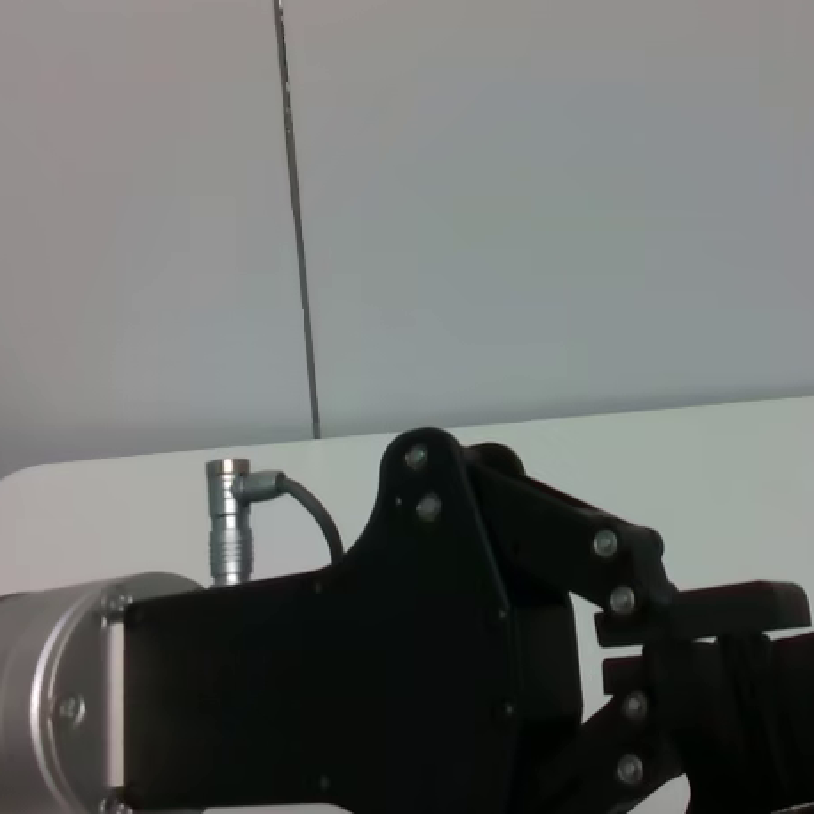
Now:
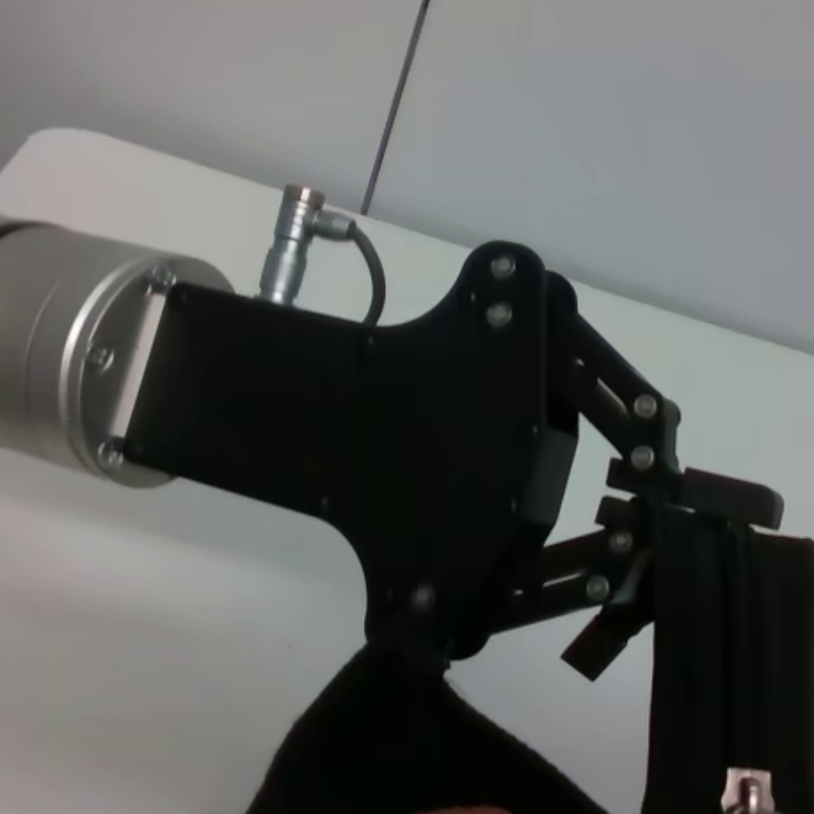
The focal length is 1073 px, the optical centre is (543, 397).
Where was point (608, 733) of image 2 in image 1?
out of view
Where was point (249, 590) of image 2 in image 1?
out of view
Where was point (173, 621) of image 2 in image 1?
out of view
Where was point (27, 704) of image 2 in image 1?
out of view
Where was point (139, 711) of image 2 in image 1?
out of view
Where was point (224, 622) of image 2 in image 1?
out of view
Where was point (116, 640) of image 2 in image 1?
out of view
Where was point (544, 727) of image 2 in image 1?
out of view
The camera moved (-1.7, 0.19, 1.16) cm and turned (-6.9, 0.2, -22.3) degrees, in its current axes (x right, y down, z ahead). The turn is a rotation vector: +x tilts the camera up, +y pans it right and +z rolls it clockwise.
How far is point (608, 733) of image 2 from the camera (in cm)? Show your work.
Match in image 1: out of view, so can't triangulate
Depth by eye: about 38.0 cm
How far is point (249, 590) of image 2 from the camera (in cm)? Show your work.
Match in image 1: out of view, so can't triangulate
Depth by eye: about 36.5 cm
